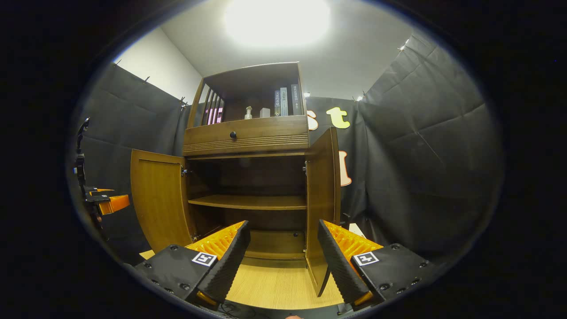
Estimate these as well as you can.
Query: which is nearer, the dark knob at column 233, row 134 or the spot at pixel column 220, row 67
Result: the dark knob at column 233, row 134
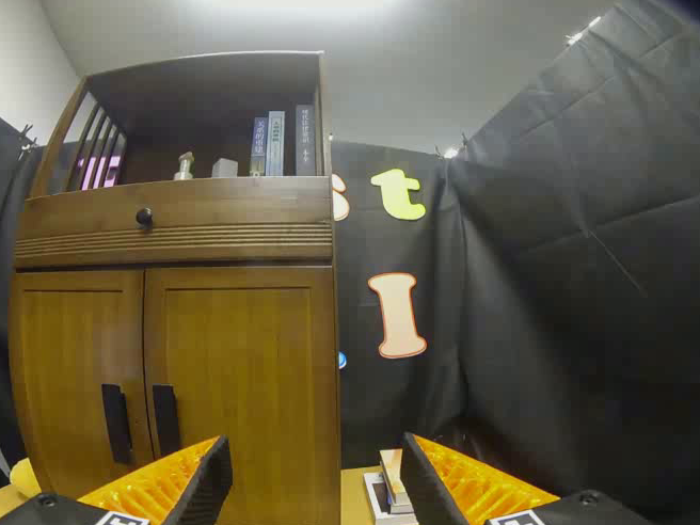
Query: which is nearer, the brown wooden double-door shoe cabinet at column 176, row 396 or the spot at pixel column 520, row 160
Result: the brown wooden double-door shoe cabinet at column 176, row 396
